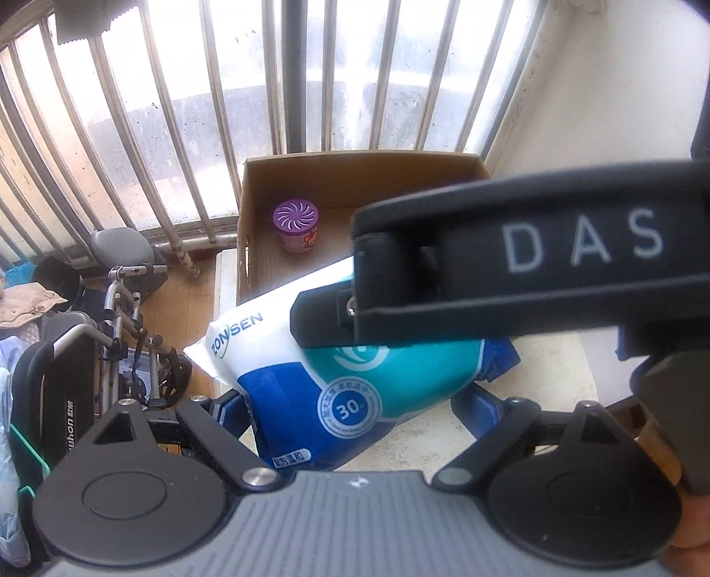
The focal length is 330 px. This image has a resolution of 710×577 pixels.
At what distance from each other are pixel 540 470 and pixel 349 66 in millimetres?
860

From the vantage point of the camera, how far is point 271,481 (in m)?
0.06

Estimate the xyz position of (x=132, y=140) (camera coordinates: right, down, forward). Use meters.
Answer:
(-0.560, -0.408, 0.608)

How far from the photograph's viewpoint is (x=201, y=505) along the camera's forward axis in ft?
0.16

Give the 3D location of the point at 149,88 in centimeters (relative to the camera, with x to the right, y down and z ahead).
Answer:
(-46.0, -47.7, 50.5)

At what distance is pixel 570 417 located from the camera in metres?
0.08

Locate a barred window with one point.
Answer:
(222,88)

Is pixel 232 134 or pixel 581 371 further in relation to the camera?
pixel 232 134

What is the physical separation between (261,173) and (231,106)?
37.4 centimetres

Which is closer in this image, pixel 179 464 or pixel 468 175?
pixel 179 464

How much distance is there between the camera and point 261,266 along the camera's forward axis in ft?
1.46

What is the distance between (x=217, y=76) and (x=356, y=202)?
0.45 metres

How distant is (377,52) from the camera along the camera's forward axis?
2.057 ft

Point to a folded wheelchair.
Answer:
(120,320)

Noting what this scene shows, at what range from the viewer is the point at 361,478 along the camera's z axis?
2.45 inches

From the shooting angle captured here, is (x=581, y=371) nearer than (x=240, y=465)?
No

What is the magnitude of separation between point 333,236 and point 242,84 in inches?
18.51

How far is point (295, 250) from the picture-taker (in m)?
0.45

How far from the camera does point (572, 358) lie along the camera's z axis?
0.49 meters
